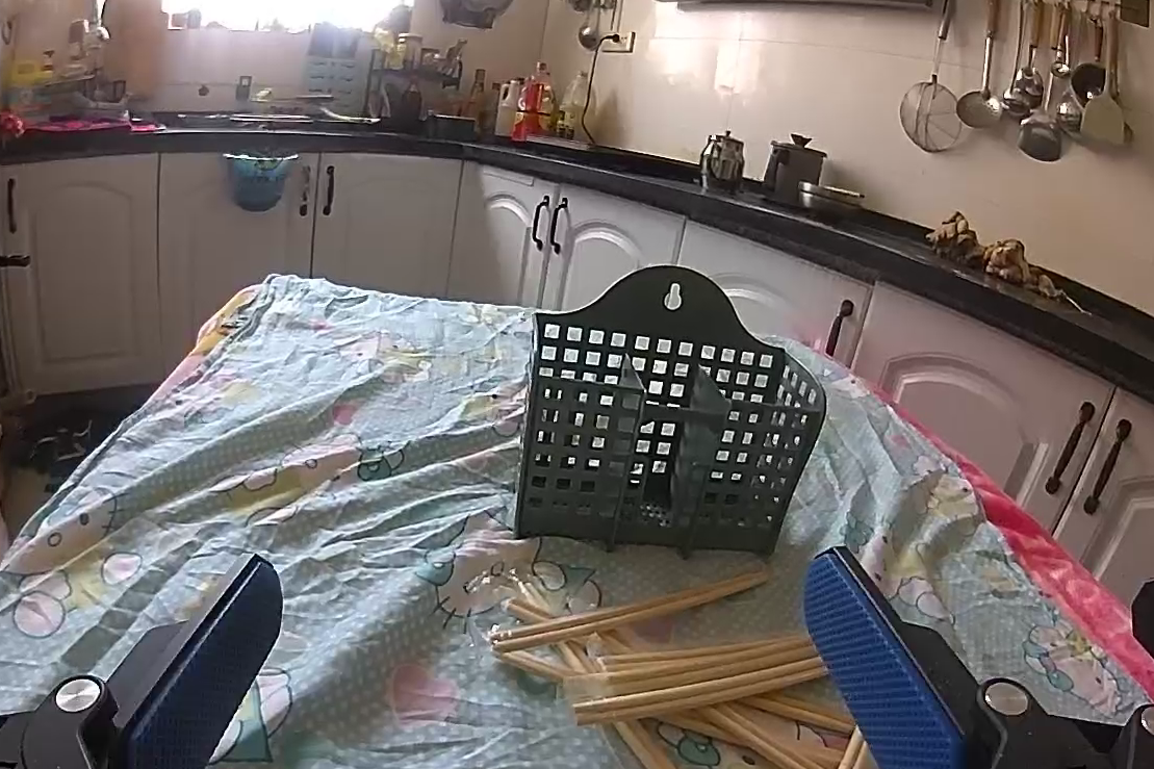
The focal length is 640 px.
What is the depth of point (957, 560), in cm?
40.3
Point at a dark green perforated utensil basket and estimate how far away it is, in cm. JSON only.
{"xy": [665, 431], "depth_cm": 37.3}
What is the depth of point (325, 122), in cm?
159.5
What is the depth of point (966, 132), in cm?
107.1
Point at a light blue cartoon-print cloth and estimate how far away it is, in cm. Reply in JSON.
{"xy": [285, 478], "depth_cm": 38.9}
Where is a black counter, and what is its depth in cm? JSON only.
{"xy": [1003, 290], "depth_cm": 66.0}
